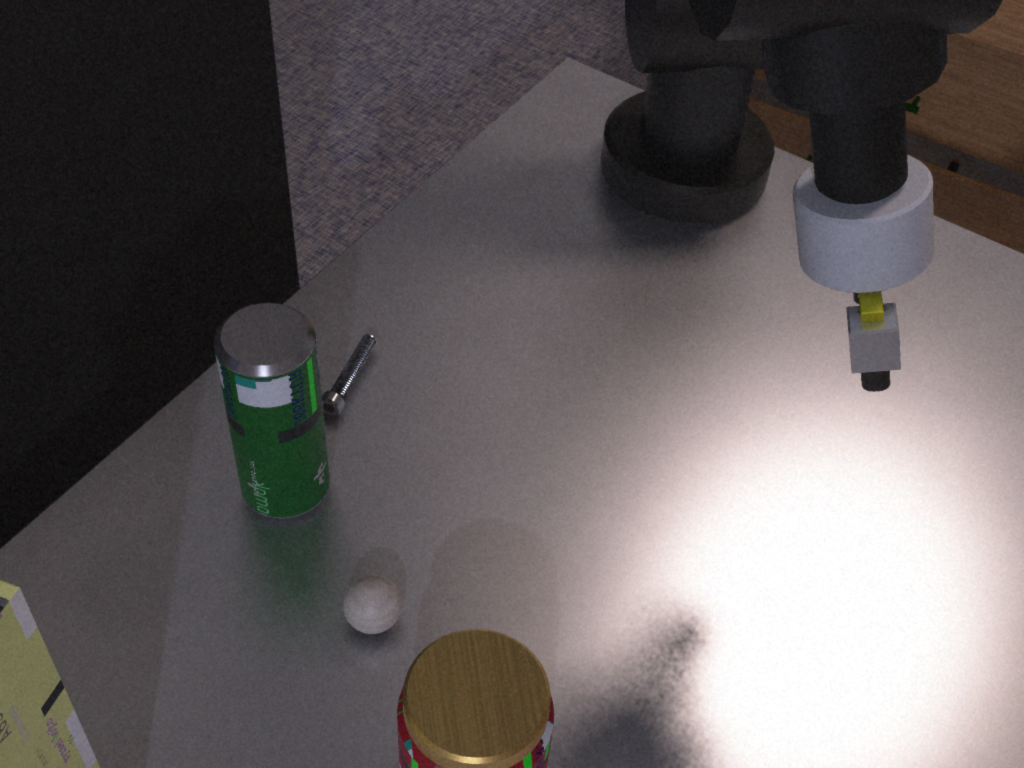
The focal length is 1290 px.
Question: what is distance of the bolt at pixel <347, 376> to the camera
In meters, please. A rough figure will do. Reply in plain English.
Answer: I'd say 0.82 m.

Question: Is the separation between the can at pixel <274, 408> and the camera under 0.5 m?
Answer: no

Question: Of the spot at pixel <652, 61> and the spot at pixel <367, 163>, is the latter farther from the camera?
Answer: yes

Question: Is the distance from the camera to the jar at pixel <475, 705> greater than the distance to the spot at pixel <255, 327>?
Answer: no

Question: Estimate depth: the ball at pixel <372, 604>. In meters, please. A rough figure will do. Reply in plain English.
Answer: I'd say 0.69 m.

Question: What's the camera's distance to the spot at pixel <842, 213> in meters? A rough figure will do. Reply in plain English.
Answer: The depth is 0.57 m.

